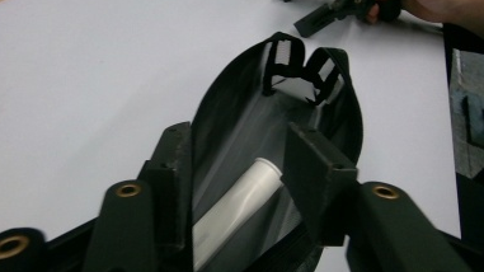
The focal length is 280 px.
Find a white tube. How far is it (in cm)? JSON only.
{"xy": [258, 183], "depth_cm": 18.4}
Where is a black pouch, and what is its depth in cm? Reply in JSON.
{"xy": [269, 93], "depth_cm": 26.5}
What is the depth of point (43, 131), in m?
0.23
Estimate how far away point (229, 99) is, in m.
0.21
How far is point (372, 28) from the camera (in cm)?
34.9
